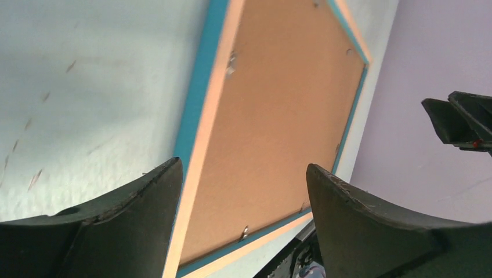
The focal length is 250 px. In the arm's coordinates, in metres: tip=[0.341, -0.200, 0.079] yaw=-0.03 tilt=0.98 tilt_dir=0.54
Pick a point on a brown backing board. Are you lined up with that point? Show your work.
Brown backing board: pixel (291, 85)
Where the gripper would land, going straight down: (171, 139)
Gap right in the picture ≈ 0.166 m
Gap up in the picture ≈ 0.016 m
Picture right, in the arm's axes = (cos(yaw), sin(yaw)) = (cos(-0.03), sin(-0.03)) = (1.000, -0.030)
Picture up, in the arm's axes = (-sin(yaw), cos(yaw)) = (0.030, 1.000)
Move = gap right * picture right + gap up * picture up = 0.166 * (1.000, -0.030) + 0.016 * (0.030, 1.000) = (0.166, 0.011) m
Target = tip + move = (0.341, -0.200) + (0.166, 0.011) = (0.507, -0.189) m
Length of the move = sqrt(0.166^2 + 0.011^2) = 0.166 m
Lined up (within 0.02 m)? 0.166 >= 0.02, so no
